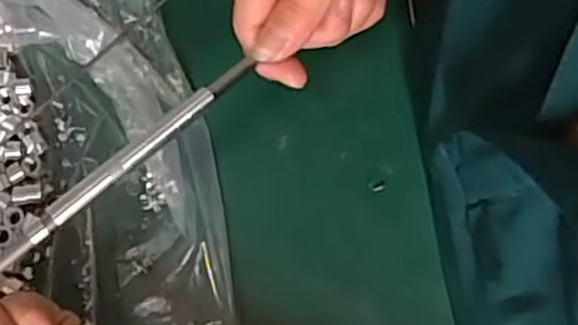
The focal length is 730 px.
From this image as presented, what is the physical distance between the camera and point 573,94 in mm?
236

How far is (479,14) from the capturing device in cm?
29.3

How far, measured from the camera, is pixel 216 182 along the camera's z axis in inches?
15.81

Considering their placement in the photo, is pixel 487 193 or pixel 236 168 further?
pixel 236 168

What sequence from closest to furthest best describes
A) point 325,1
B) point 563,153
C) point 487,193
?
point 563,153
point 487,193
point 325,1

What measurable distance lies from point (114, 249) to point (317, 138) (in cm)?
12.9

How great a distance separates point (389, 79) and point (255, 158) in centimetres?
8.8

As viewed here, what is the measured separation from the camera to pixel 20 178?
1.290 feet

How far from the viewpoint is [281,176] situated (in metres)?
0.412

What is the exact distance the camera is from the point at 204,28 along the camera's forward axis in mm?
431

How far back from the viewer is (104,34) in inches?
15.85

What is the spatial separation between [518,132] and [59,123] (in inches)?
10.12

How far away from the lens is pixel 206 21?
1.413 ft

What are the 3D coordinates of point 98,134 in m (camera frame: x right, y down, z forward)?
(-0.105, -0.015, 0.393)

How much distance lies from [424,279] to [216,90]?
0.152 metres

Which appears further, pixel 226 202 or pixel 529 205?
pixel 226 202

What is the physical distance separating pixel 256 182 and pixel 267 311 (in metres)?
0.070

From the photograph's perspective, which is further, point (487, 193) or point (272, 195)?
point (272, 195)

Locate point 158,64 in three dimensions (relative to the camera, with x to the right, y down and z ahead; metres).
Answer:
(-0.076, -0.058, 0.421)

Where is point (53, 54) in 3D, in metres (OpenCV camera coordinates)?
(-0.139, -0.064, 0.415)

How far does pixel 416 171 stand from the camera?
1.360 ft

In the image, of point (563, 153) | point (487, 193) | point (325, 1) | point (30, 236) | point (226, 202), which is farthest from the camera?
point (226, 202)

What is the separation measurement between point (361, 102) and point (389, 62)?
0.091 feet
